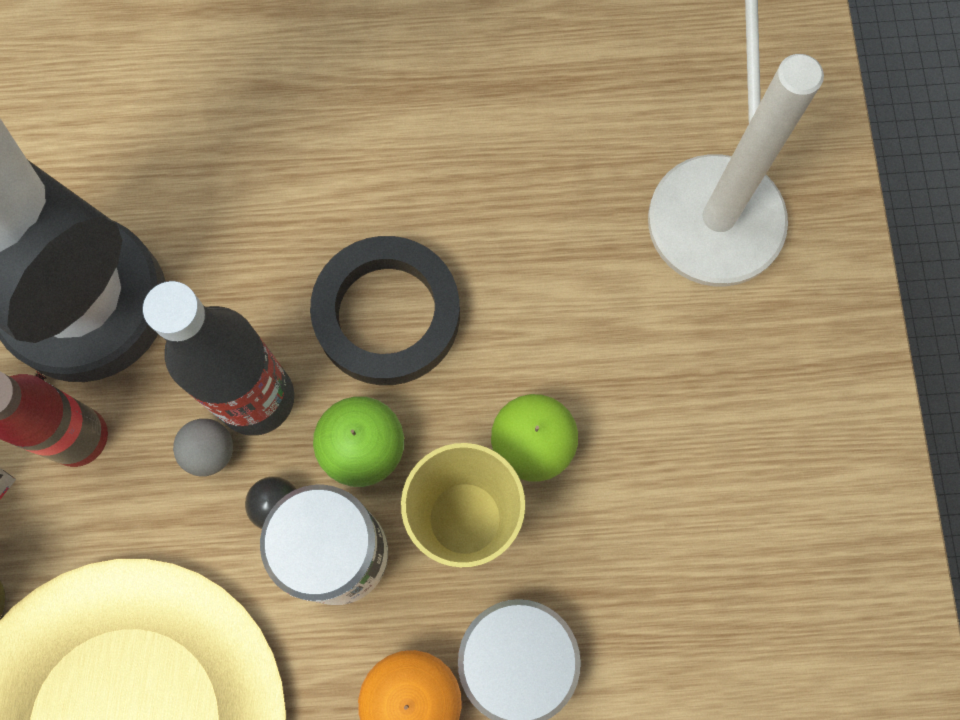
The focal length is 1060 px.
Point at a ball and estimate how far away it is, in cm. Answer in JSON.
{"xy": [203, 447], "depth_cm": 75.9}
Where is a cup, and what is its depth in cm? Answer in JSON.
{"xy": [463, 505], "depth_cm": 78.6}
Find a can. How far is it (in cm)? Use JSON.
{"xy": [519, 661], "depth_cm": 72.9}
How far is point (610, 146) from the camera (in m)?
0.86
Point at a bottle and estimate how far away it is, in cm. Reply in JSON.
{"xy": [220, 360], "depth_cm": 64.6}
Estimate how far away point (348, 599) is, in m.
0.73
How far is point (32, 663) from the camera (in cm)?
75.4
